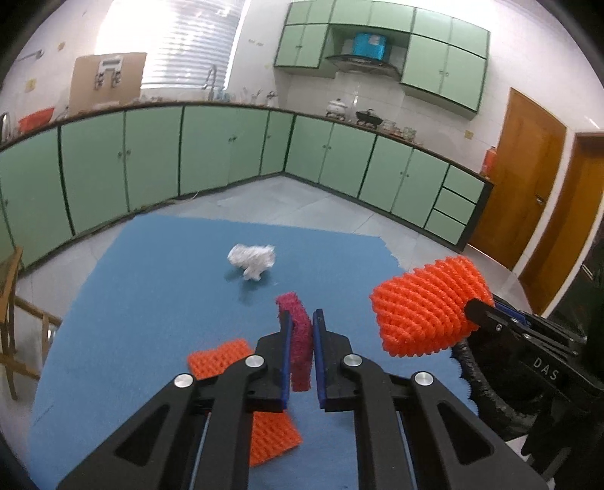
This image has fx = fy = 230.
A gripper closing on the crumpled white paper ball at <252, 259> needs an opening of about 0.06m.
The z-distance from the camera to the crumpled white paper ball at <252, 259> is 0.31m.
In camera coordinates, the blue table mat at <151, 286> has a depth of 0.27m.
